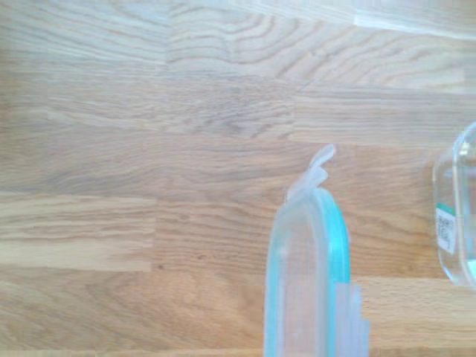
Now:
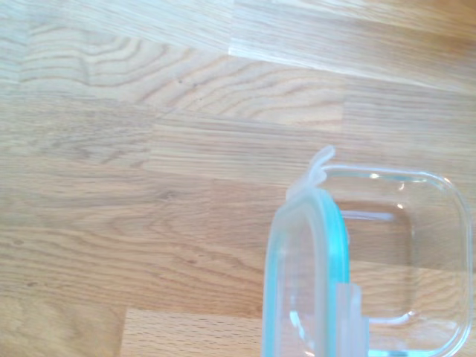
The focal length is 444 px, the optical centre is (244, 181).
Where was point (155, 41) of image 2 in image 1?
[286, 16]
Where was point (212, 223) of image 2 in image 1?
[358, 189]
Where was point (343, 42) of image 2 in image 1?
[457, 9]
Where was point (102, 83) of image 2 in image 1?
[243, 60]
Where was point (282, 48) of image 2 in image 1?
[403, 16]
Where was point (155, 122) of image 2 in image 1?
[295, 94]
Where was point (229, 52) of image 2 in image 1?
[355, 23]
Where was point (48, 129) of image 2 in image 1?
[199, 107]
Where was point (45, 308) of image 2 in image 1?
[218, 278]
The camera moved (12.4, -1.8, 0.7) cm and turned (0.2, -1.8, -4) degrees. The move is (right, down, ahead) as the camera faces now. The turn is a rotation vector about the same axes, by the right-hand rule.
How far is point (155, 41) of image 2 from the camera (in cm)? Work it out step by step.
In image 1: (286, 16)
Lens distortion: small
Corrected for the turn = (286, 16) rotated by (-0.2, 1.8, 4) degrees = (311, 21)
Shift in x = 311 - 155 = 156 px
Pixels from centre = 311 - 244 = 67 px
Depth = (focal length · move right - pixels from centre · move ahead) / shift = (444 · 12.4 - 67 · 0.7) / 156 = (5505.6 - 46.9) / 156 = 5458.7 / 156 = 35.0 cm
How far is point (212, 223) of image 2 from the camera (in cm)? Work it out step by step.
In image 1: (358, 189)
Lens distortion: small
Corrected for the turn = (358, 189) rotated by (-0.2, 1.8, 4) degrees = (372, 199)
Shift in x = 372 - 212 = 160 px
Pixels from centre = 372 - 244 = 128 px
Depth = (focal length · move right - pixels from centre · move ahead) / shift = (444 · 12.4 - 128 · 0.7) / 160 = (5505.6 - 89.6) / 160 = 5416 / 160 = 33.9 cm
